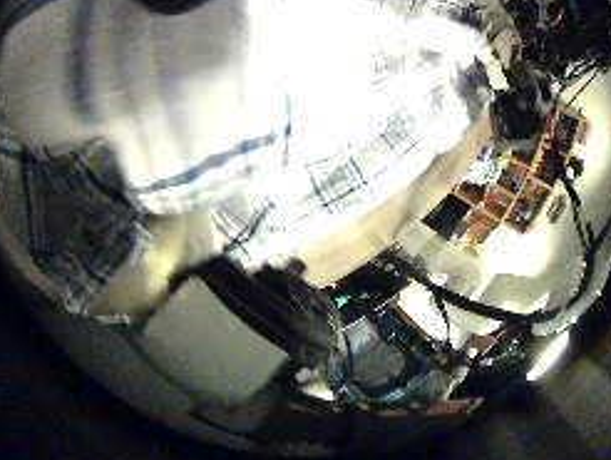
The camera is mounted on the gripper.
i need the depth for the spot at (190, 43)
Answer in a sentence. It's 3.9 cm away.
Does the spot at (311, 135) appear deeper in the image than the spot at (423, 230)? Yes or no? No
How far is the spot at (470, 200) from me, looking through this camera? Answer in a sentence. It's about 197.5 cm away.
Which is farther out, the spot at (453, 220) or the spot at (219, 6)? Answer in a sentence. The spot at (453, 220) is deeper.
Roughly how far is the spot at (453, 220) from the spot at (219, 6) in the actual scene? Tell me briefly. 295.9 cm
